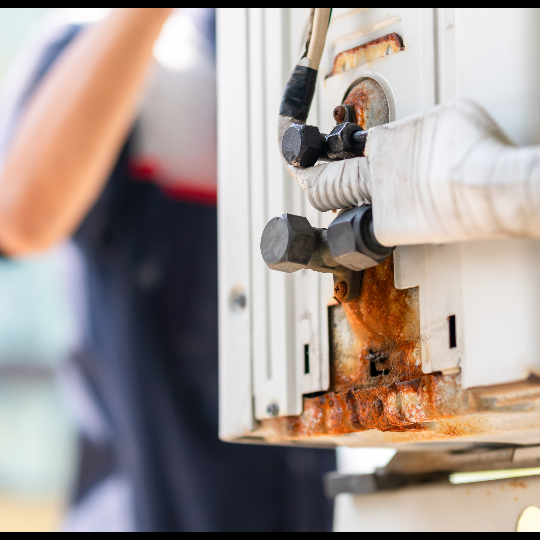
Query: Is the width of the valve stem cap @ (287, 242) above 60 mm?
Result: No.
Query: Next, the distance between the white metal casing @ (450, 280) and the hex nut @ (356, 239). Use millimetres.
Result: 54
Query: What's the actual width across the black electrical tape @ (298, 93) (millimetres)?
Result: 17
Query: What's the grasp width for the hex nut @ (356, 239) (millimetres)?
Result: 24
